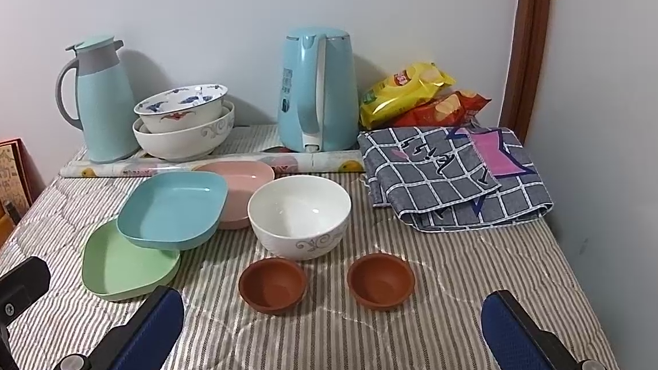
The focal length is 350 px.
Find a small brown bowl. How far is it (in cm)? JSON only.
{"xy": [381, 281], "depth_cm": 37.9}
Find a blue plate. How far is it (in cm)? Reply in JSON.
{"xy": [174, 211], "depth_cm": 44.1}
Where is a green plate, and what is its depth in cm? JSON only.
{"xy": [119, 270], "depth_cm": 39.2}
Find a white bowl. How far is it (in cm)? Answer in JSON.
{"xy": [298, 216], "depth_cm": 45.9}
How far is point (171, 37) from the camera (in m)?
0.61
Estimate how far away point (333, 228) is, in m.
0.38
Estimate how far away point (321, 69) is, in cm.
49.7
